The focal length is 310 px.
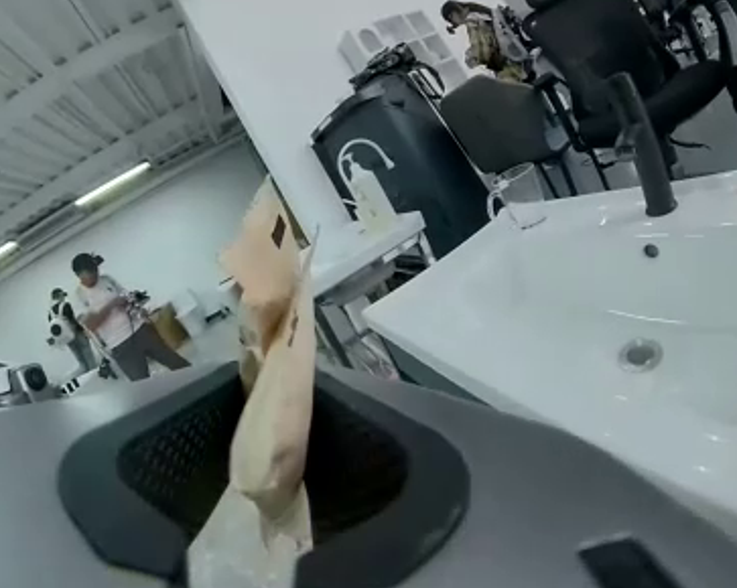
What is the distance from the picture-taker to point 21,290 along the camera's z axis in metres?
2.812

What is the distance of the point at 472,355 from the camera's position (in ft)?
1.146

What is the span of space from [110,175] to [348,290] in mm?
4127

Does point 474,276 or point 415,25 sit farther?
point 415,25

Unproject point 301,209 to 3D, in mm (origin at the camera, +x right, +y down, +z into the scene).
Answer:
(-353, -451, 1605)

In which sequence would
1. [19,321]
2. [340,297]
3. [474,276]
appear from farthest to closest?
[19,321] > [340,297] > [474,276]

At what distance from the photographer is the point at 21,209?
224.1cm

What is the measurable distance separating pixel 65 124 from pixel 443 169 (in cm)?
333.2

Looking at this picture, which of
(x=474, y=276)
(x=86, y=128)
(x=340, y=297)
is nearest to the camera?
(x=474, y=276)

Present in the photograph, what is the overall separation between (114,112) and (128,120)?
31.6cm

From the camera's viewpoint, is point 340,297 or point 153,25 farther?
point 153,25

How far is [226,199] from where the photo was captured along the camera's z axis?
12.981 feet

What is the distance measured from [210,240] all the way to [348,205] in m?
3.180

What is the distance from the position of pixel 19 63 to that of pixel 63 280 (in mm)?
3480

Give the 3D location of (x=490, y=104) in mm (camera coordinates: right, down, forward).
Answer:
(510, -685, 1057)

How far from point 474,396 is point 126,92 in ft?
11.326

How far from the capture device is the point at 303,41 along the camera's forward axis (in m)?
1.987

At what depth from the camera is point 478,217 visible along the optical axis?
1.434 metres

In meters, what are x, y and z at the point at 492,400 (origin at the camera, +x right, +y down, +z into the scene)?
(0.118, 0.101, 0.302)

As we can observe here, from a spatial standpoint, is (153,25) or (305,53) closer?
(153,25)

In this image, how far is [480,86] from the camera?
39.78 inches

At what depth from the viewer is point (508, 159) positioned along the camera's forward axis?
4.033ft

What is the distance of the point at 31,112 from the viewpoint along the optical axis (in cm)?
110.2
